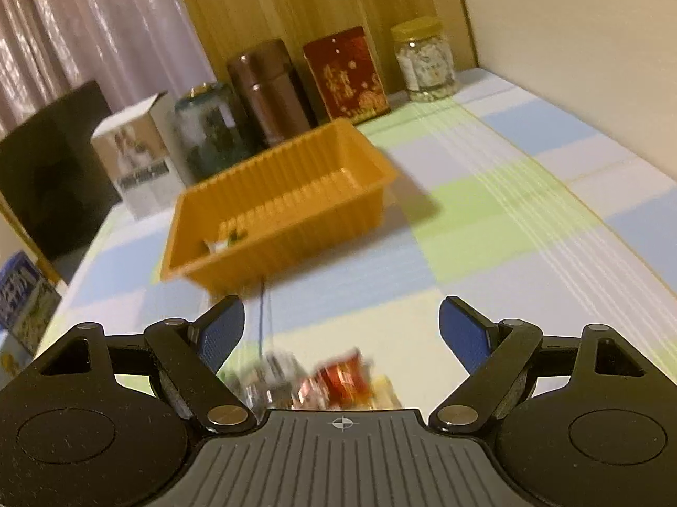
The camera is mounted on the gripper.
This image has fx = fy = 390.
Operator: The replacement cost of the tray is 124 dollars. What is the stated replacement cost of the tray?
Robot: 124 dollars
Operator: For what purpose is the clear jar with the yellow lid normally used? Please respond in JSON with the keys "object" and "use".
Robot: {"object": "clear jar with a yellow lid", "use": "storing small items or food"}
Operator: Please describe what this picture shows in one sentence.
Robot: The picture shows a black two-fingered gripper over a table with a pastel checked covering, on which an orange tray, several small shiny wrapped items, and various containers and boxes are placed.
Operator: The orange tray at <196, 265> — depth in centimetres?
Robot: 38.1 centimetres
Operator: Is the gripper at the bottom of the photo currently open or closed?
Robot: The gripper is open.
